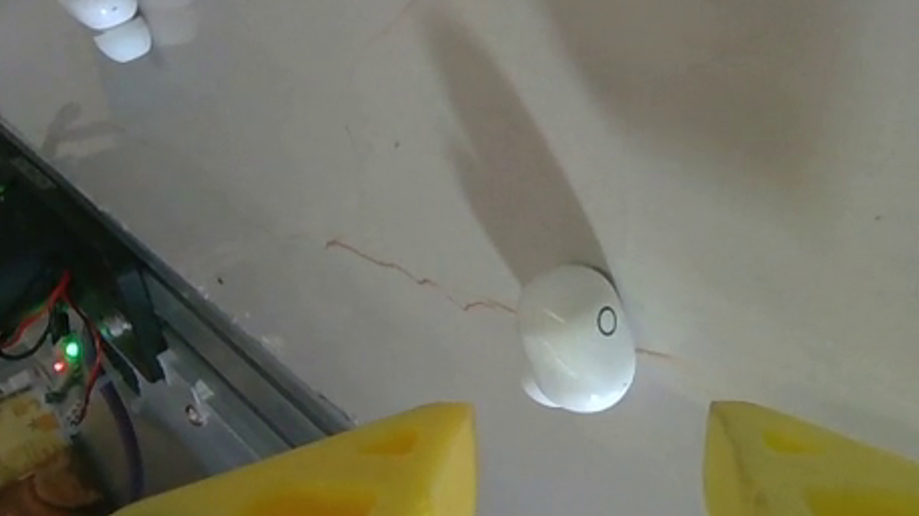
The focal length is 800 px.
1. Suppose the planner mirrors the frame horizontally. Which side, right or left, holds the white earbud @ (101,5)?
right
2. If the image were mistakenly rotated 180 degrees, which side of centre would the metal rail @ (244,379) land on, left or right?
right
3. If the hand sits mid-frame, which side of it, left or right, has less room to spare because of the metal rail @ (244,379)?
left
